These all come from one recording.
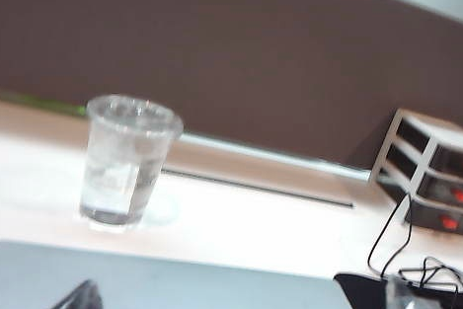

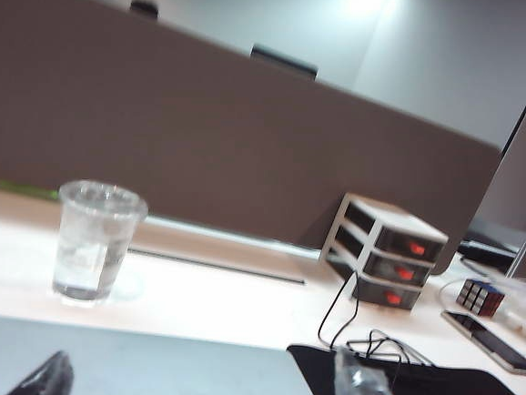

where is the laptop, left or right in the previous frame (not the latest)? left
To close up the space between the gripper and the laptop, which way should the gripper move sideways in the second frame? left
